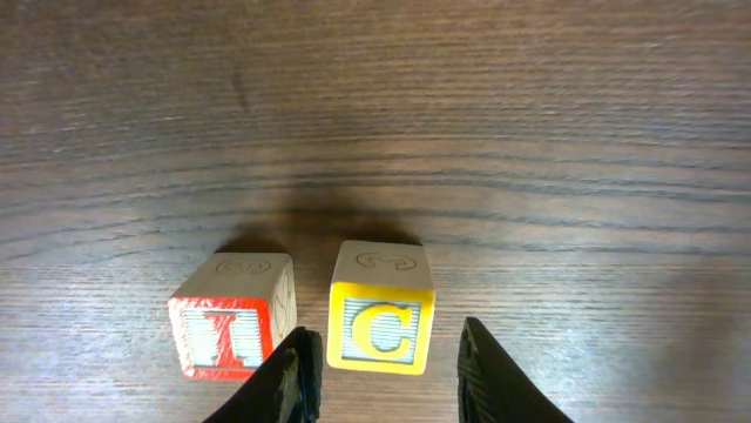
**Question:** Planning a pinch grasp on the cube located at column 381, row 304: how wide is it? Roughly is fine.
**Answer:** Around 1 in, I'd say.

